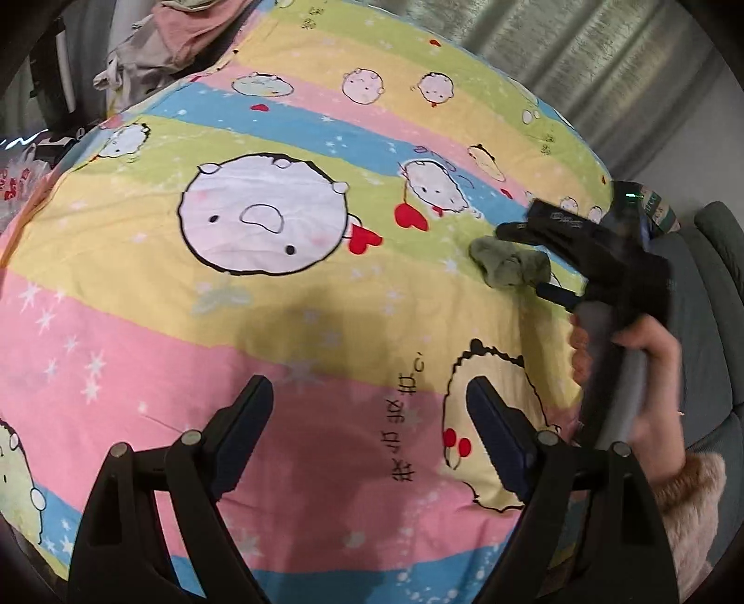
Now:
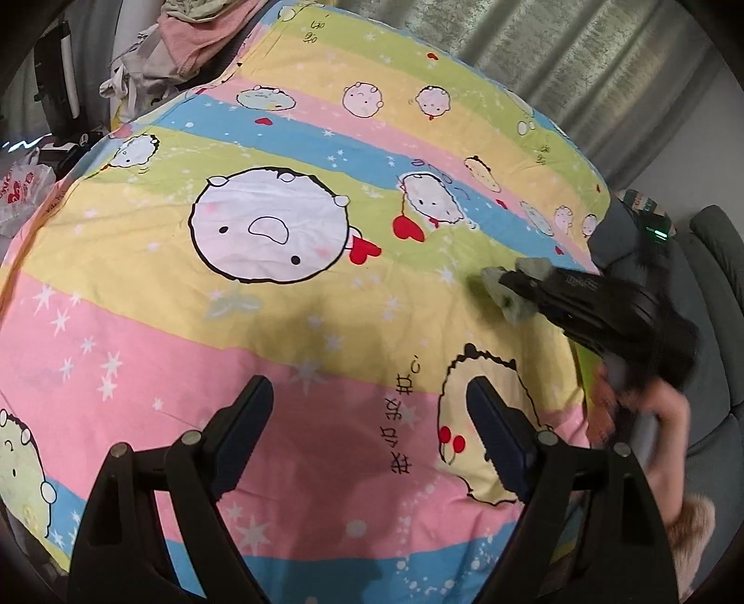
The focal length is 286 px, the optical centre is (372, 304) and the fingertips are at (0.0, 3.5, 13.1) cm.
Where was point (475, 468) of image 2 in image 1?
[481, 472]
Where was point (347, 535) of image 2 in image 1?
[344, 546]
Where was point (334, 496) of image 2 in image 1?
[331, 506]
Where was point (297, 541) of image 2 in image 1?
[292, 553]
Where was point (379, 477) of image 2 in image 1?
[379, 485]
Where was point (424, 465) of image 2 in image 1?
[428, 471]
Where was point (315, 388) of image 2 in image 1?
[309, 389]
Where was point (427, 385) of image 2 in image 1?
[432, 385]
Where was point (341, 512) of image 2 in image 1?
[338, 522]
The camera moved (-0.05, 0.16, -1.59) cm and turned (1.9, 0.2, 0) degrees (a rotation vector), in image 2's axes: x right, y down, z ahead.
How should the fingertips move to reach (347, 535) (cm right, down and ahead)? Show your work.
Same point in image 1: (344, 546)
Lens distortion: too large to triangulate
Depth ≈ 12.4 cm
Right of the camera ≈ -1.5 cm
Down from the camera ≈ 13.2 cm
Offset = (right, down, depth) - fingertips = (-1.5, 13.2, 12.4) - (0.0, 3.5, 13.1) = (-1.5, 9.7, -0.7) cm
Between the fingers? no
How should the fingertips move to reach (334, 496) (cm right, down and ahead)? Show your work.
Same point in image 1: (331, 506)
Lens distortion: too large to triangulate
Depth ≈ 13.7 cm
Right of the camera ≈ -2.2 cm
Down from the camera ≈ 11.1 cm
Offset = (right, down, depth) - fingertips = (-2.2, 11.1, 13.7) - (0.0, 3.5, 13.1) = (-2.2, 7.6, 0.6) cm
Between the fingers? no
